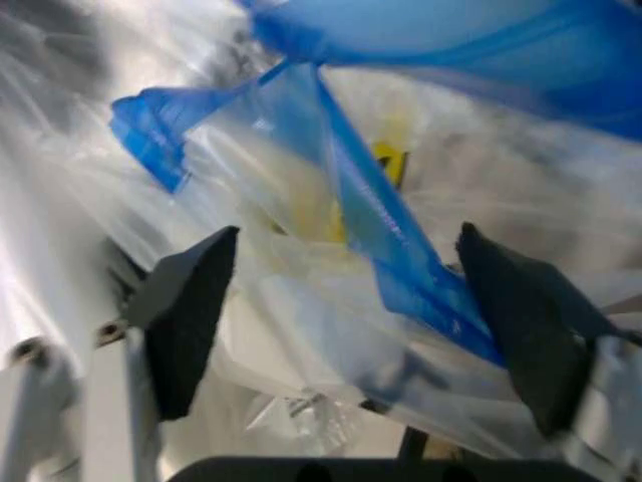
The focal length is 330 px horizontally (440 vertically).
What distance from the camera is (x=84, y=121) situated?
0.669 feet

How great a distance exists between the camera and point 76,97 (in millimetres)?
201
